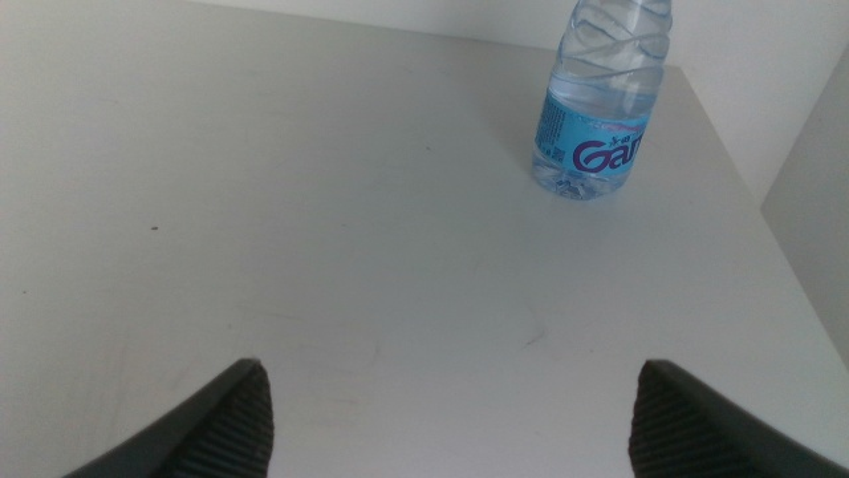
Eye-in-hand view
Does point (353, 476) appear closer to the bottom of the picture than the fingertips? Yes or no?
Yes.
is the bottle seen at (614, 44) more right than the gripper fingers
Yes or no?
Yes.
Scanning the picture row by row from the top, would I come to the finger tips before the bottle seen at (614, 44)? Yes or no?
No.
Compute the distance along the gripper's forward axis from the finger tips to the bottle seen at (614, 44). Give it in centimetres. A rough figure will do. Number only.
26
